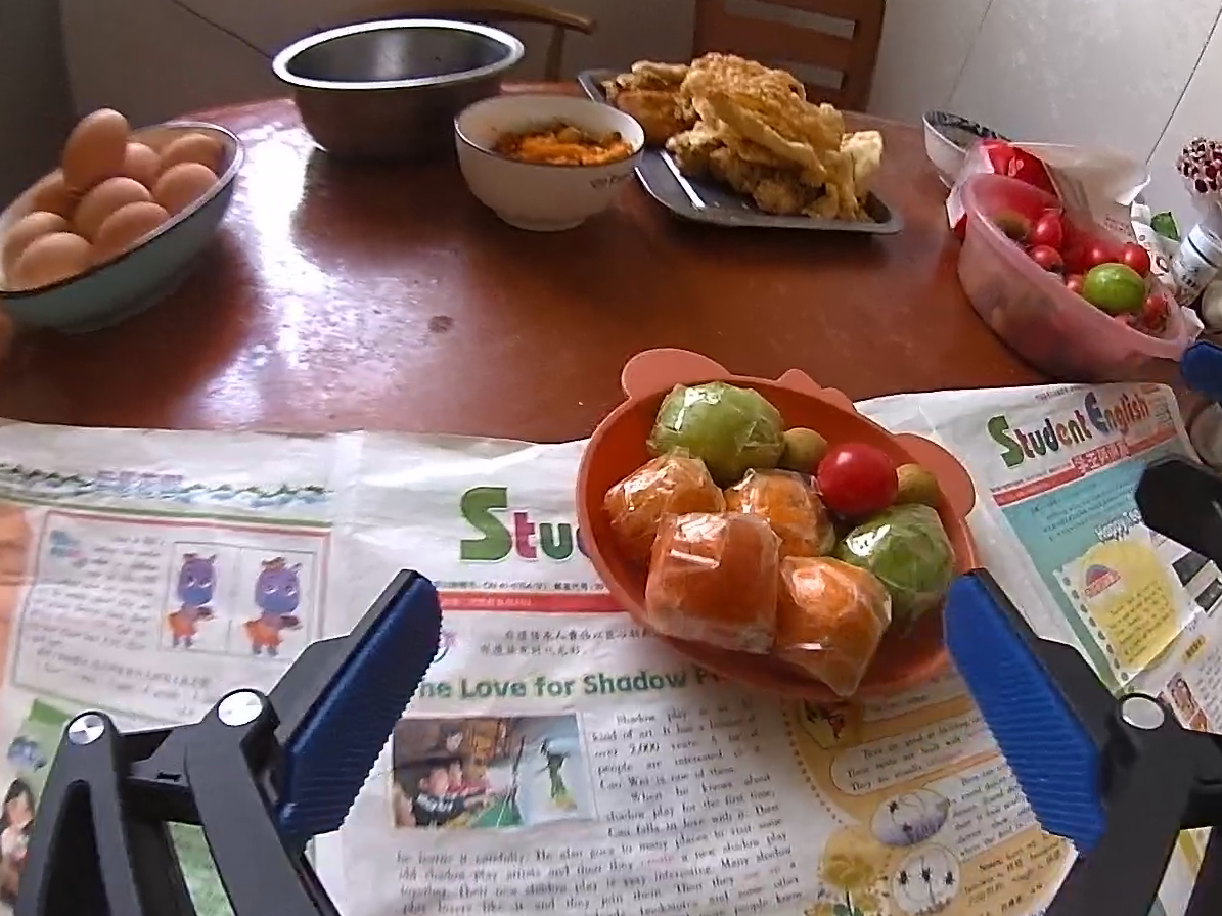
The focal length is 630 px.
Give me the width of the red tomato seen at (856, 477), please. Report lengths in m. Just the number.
0.030
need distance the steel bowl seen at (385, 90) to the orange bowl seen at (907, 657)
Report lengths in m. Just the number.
0.403
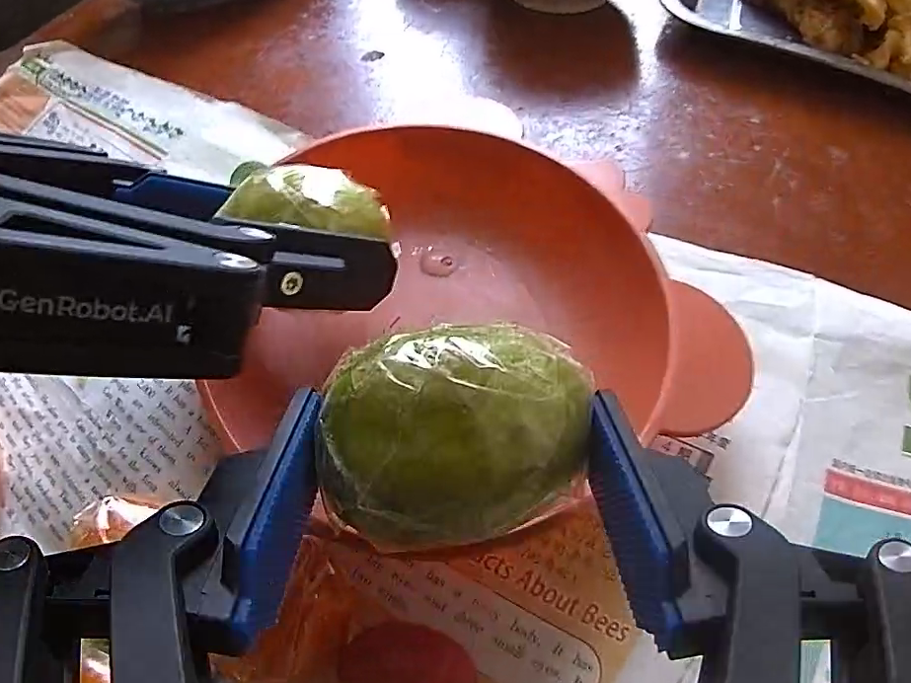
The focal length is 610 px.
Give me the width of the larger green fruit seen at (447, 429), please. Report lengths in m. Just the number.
0.049
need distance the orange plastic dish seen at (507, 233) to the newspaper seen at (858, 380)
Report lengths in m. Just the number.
0.129
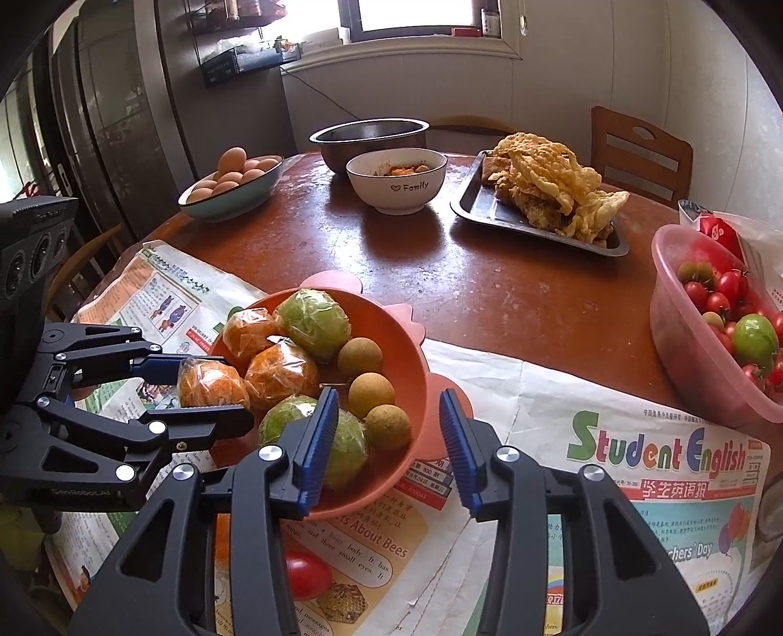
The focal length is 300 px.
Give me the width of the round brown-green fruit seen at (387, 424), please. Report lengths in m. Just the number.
0.022
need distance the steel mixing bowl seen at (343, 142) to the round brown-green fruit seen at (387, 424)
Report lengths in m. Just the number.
0.364
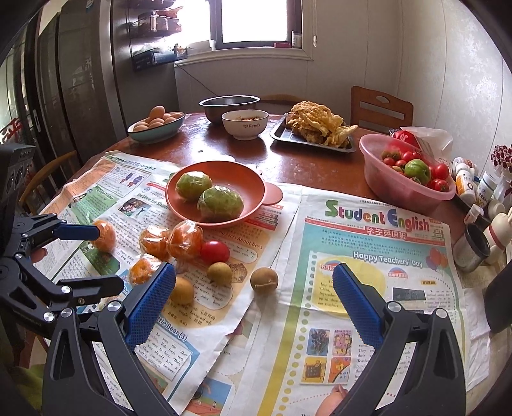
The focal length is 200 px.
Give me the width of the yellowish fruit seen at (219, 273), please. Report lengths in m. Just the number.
0.024
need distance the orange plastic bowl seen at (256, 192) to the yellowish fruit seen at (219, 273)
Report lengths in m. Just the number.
0.134
